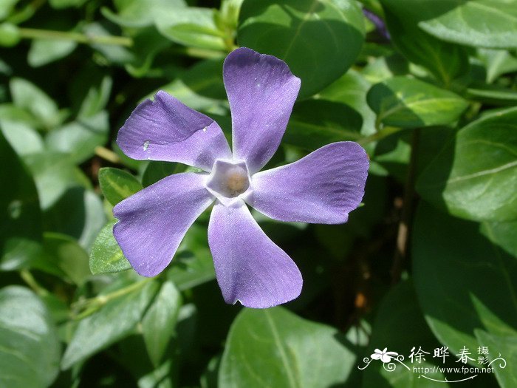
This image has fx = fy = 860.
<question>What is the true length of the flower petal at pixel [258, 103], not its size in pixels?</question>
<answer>Looks like 1.8 cm.</answer>
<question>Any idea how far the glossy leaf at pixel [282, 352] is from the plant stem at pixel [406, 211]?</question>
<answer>It's about 3.9 cm.</answer>
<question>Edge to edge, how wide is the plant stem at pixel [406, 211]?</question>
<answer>Around 0.2 cm across.</answer>
